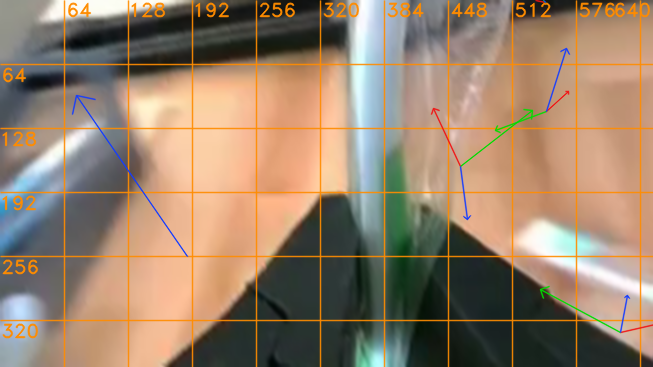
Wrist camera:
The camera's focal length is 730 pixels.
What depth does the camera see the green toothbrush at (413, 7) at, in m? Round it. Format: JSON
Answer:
{"estimate_m": 0.08}
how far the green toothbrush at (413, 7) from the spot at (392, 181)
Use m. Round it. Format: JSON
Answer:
{"estimate_m": 0.02}
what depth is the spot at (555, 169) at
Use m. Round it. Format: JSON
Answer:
{"estimate_m": 0.41}
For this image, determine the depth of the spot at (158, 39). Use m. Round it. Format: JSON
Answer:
{"estimate_m": 0.59}
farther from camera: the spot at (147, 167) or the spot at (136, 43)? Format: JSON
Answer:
{"estimate": "spot at (136, 43)"}
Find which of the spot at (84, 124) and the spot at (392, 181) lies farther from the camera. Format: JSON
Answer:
{"estimate": "spot at (84, 124)"}
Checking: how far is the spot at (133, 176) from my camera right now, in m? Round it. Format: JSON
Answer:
{"estimate_m": 0.49}
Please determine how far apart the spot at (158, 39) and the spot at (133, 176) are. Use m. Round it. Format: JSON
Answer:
{"estimate_m": 0.15}
